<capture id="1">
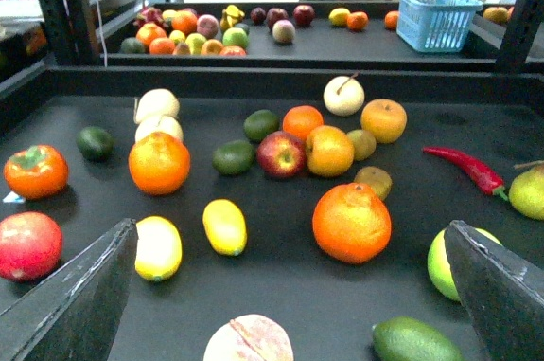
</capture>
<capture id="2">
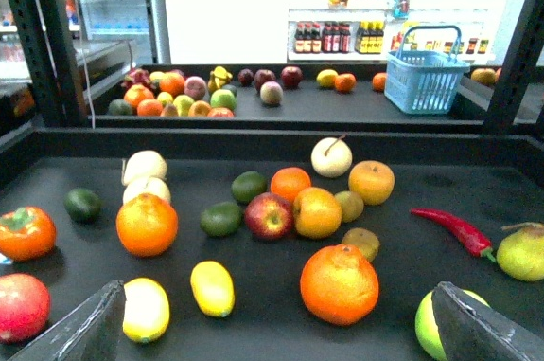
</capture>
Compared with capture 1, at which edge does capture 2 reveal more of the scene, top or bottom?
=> Top.
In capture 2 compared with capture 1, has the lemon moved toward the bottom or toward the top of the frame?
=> Toward the bottom.
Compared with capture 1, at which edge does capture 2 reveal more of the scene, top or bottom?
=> Top.
